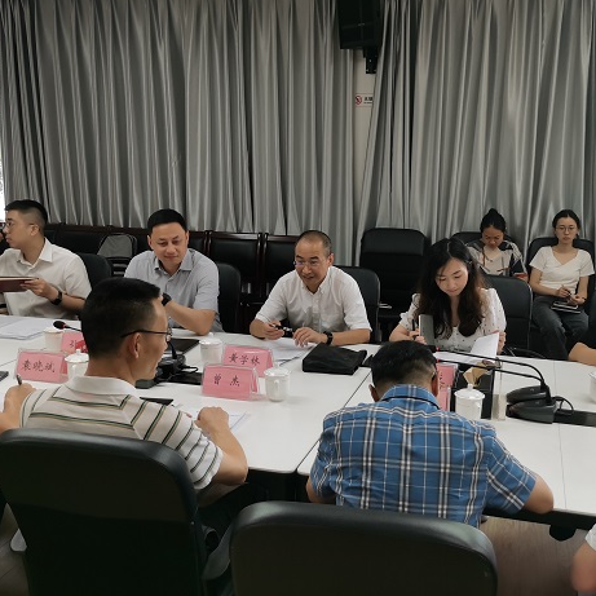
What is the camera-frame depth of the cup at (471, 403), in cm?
229.8
